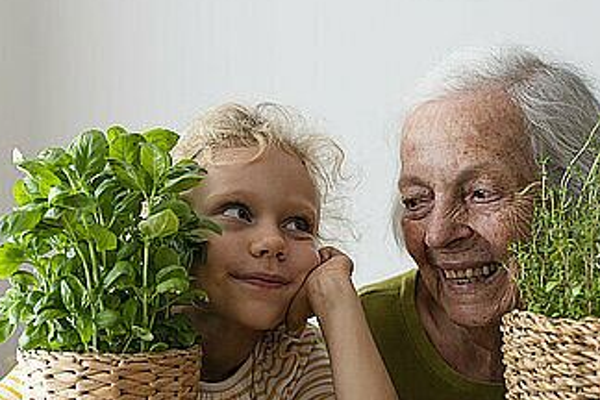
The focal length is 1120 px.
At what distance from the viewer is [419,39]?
111 inches

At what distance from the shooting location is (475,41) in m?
2.77

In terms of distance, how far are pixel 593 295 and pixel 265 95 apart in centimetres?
209

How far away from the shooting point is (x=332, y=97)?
9.43 feet

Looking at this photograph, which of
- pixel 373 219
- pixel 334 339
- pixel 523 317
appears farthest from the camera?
pixel 373 219

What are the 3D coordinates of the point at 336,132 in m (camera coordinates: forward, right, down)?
(2.86, 0.09, -0.17)

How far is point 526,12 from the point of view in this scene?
2.74 meters

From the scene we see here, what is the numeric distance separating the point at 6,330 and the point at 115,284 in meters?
0.11

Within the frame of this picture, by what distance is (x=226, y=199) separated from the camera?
1.18 meters

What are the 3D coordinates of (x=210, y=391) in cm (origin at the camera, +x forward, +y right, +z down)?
(124, -10, 21)

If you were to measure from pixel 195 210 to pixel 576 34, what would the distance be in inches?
69.6

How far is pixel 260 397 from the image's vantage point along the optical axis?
1264mm

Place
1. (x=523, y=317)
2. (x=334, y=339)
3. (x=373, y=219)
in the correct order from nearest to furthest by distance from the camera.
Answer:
1. (x=523, y=317)
2. (x=334, y=339)
3. (x=373, y=219)

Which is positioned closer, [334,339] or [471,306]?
[334,339]

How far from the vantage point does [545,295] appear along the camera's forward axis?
91 cm

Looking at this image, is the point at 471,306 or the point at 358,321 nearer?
the point at 358,321

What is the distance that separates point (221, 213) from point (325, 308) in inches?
5.9

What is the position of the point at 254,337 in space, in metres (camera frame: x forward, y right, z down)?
(1.28, -0.05, 0.16)

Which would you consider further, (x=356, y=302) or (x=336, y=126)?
(x=336, y=126)

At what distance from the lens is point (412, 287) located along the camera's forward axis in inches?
63.3

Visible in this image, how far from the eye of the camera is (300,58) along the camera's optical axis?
2897mm

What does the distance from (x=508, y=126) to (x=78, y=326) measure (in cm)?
67

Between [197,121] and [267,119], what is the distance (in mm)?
81
